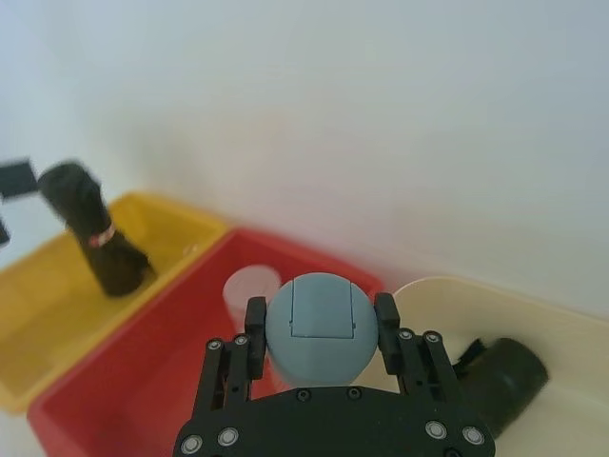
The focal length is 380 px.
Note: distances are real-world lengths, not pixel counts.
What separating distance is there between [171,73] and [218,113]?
6.0 centimetres

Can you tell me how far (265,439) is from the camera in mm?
100

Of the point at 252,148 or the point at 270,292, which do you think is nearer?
the point at 270,292

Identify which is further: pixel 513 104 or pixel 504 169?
pixel 504 169

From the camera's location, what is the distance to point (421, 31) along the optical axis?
229mm

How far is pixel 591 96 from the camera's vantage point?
206 mm

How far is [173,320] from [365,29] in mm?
298

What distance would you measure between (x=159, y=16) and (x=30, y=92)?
30.9cm

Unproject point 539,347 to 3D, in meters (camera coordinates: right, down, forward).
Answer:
(0.196, 0.101, 0.311)

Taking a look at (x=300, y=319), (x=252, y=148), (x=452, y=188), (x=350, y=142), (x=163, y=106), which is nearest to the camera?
(x=300, y=319)

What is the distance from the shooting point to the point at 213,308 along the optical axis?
404mm

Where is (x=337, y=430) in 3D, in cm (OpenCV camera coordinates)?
(0.9, 5.5, 10.1)

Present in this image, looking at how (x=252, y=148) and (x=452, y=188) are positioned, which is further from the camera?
(x=252, y=148)

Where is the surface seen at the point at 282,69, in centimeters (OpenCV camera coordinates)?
(-1.9, -12.7, 29.8)

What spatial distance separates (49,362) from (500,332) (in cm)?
43.4

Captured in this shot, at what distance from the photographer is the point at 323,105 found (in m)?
0.30

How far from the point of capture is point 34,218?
1.862 feet

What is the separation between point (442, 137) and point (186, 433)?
0.793 feet

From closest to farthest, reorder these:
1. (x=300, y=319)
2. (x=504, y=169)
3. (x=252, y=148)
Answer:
(x=300, y=319) → (x=504, y=169) → (x=252, y=148)

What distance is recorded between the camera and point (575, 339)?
0.958ft

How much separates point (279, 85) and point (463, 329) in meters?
0.27

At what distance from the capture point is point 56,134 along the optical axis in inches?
21.29

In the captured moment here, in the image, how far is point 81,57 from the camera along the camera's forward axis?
16.41 inches
